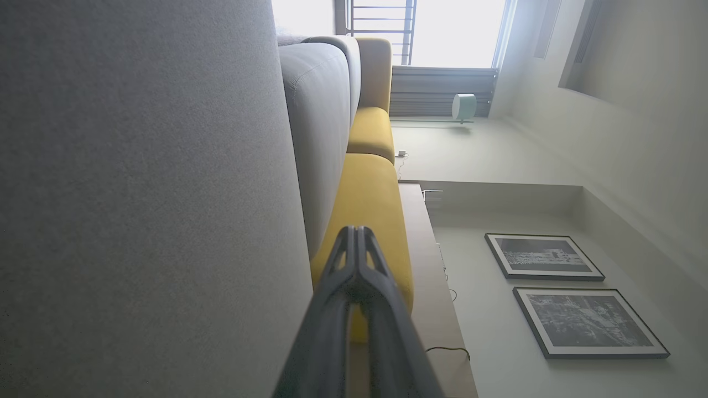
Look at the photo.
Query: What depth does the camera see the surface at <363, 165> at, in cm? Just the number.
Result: 165.9
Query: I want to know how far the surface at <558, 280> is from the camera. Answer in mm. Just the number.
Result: 1595
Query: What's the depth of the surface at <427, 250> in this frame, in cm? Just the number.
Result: 149.1
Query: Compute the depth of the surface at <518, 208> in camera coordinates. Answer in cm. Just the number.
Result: 221.0
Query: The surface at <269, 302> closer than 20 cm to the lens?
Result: no
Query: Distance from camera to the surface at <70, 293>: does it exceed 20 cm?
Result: no
